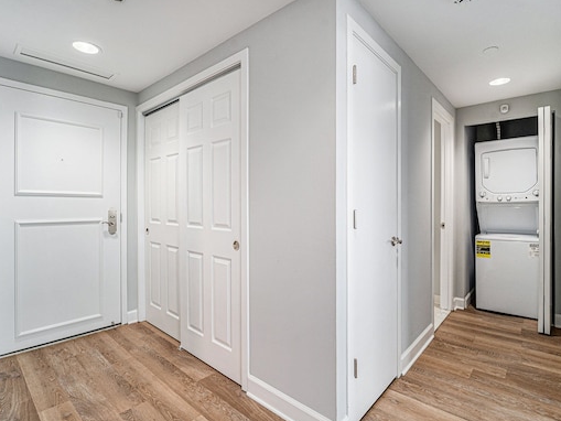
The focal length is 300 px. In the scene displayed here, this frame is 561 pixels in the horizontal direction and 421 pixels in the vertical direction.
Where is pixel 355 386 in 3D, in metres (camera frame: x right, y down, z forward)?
(0.40, 0.93, 1.63)

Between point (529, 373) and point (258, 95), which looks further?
point (529, 373)

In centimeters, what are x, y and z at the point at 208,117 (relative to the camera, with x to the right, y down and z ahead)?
(-53, -69, 224)

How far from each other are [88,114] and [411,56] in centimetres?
283

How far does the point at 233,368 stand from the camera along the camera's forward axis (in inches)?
81.5

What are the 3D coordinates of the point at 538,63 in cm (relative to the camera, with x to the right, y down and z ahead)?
(208, -118, 239)

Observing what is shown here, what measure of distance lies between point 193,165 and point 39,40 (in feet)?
4.32

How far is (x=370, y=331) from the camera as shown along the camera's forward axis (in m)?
1.80

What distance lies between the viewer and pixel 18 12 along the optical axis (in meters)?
1.79

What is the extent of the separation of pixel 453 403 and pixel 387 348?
0.46 m

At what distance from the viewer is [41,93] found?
254cm

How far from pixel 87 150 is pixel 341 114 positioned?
95.9 inches

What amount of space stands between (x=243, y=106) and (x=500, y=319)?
11.1 feet

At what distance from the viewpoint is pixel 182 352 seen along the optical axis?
2.49 m

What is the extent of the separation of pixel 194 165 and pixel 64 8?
1.19 metres

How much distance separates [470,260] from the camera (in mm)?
3794

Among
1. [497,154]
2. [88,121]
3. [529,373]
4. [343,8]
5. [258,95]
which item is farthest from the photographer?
[497,154]

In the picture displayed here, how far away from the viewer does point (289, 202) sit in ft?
5.56

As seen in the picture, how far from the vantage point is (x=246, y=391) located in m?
1.93

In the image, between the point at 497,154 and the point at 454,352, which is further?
the point at 497,154

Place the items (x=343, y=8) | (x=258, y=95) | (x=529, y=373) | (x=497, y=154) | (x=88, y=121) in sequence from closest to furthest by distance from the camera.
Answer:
1. (x=343, y=8)
2. (x=258, y=95)
3. (x=529, y=373)
4. (x=88, y=121)
5. (x=497, y=154)

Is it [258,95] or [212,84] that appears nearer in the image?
[258,95]

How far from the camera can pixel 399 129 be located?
2.13 m
